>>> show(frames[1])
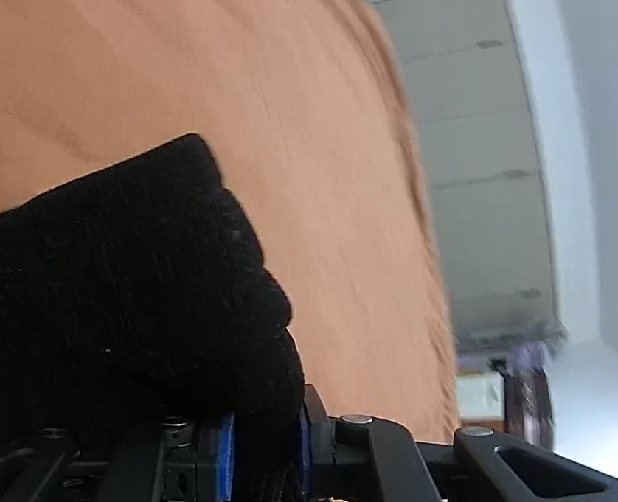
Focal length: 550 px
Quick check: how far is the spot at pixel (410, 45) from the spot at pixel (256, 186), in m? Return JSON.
{"estimate_m": 3.47}
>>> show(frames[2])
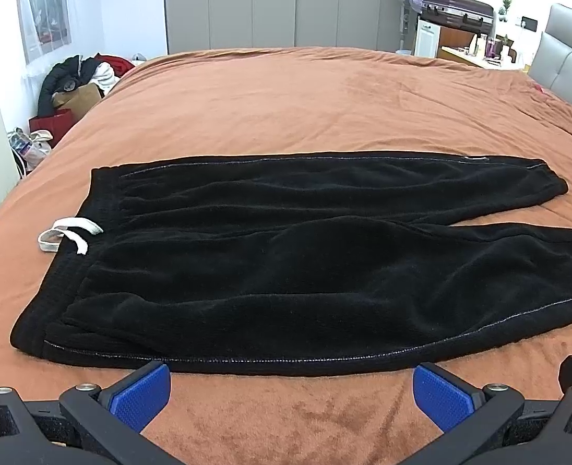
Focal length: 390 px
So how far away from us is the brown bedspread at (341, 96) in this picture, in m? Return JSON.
{"estimate_m": 1.07}
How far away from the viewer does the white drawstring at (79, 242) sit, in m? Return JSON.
{"estimate_m": 0.49}
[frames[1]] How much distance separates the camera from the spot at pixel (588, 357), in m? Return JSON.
{"estimate_m": 3.57}
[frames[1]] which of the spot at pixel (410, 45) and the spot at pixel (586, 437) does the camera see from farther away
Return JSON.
{"estimate": "spot at pixel (410, 45)"}
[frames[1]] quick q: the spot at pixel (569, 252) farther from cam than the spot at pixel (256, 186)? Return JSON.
{"estimate": true}
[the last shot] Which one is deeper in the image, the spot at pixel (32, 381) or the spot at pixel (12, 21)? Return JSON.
{"estimate": "spot at pixel (12, 21)"}
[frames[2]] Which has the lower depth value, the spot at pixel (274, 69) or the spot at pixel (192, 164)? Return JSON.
{"estimate": "spot at pixel (192, 164)"}
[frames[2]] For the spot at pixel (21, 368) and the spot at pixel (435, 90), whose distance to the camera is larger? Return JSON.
{"estimate": "spot at pixel (435, 90)"}
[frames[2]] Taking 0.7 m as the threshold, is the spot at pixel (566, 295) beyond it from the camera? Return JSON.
{"estimate": false}
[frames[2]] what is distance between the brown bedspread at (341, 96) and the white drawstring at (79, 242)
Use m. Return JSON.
{"estimate_m": 0.83}
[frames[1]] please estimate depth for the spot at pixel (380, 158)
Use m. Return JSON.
{"estimate_m": 0.92}
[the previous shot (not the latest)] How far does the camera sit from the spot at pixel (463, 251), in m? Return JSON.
{"estimate_m": 3.84}
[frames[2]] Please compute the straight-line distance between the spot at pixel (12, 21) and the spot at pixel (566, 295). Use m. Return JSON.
{"estimate_m": 3.07}
